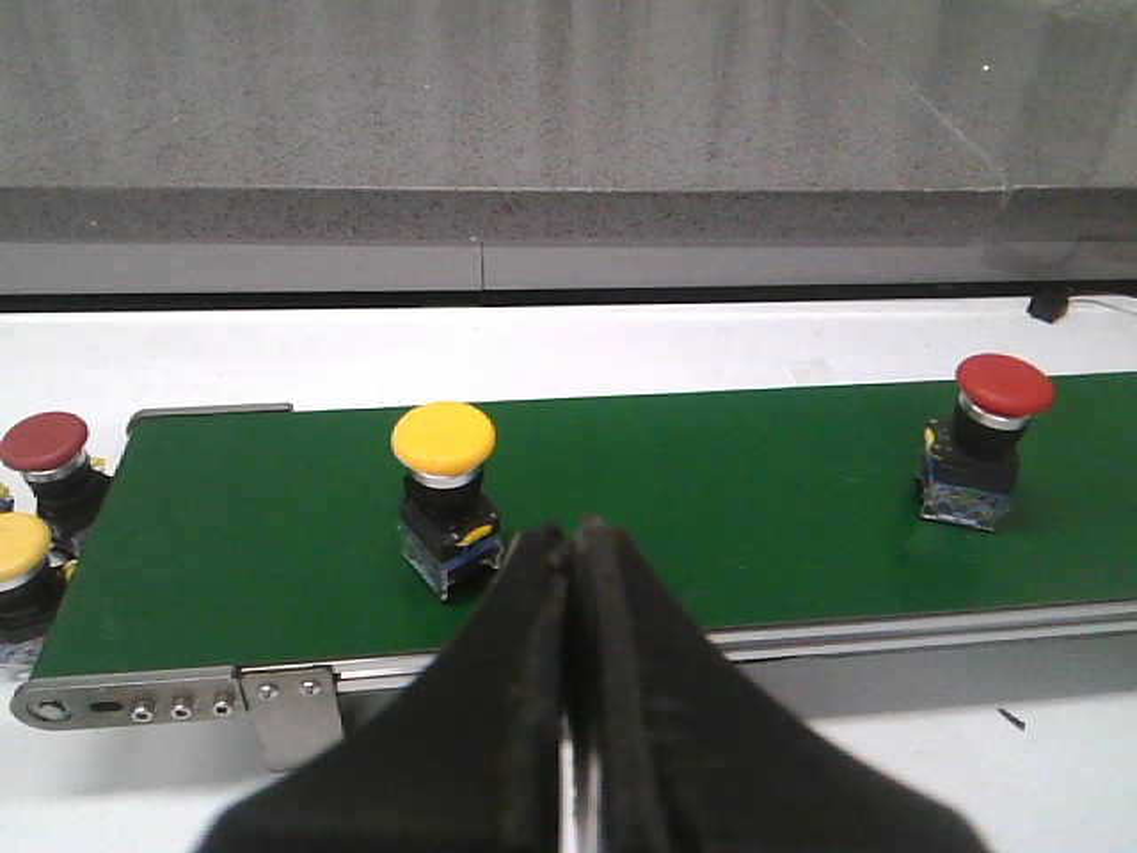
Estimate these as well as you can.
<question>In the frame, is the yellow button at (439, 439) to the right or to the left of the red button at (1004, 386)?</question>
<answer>Left.</answer>
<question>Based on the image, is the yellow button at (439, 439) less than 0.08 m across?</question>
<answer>Yep.</answer>
